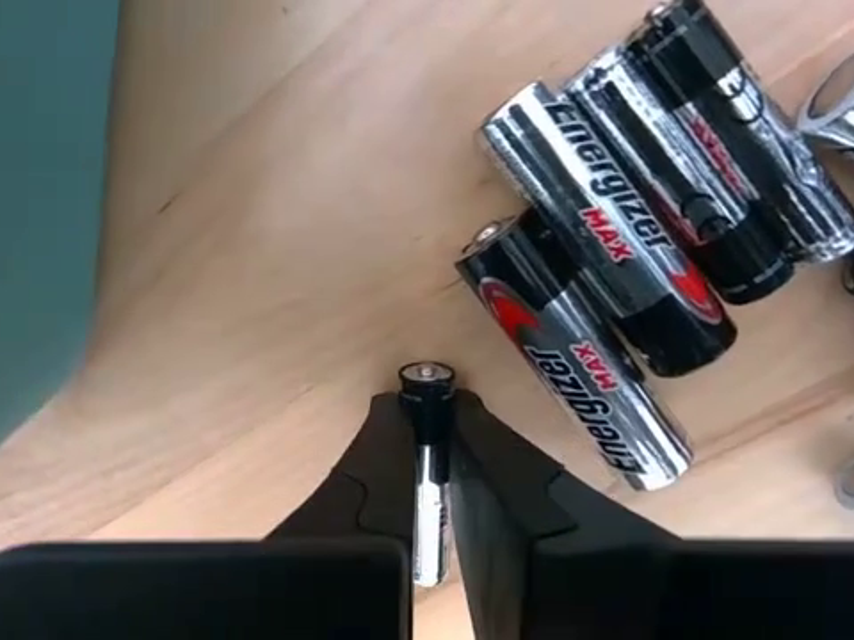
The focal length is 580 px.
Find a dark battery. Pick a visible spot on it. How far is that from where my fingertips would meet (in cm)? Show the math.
Where the fingertips would meet: at (428, 426), depth ≈ 11.0 cm
Dark battery: at (719, 223), depth ≈ 7.9 cm
Forward = object depth − fingertip depth = 7.9 − 11.0 = -3.1 cm
Right of the fingertips ≈ 3.8 cm
Down from the fingertips ≈ -3.3 cm
Distance = √(forward² + right² + down²) = √((-3.1)² + 3.8² + (-3.3)²) = 5.9 cm
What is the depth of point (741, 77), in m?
0.072
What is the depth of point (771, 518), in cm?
9.8
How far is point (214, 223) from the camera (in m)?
0.098
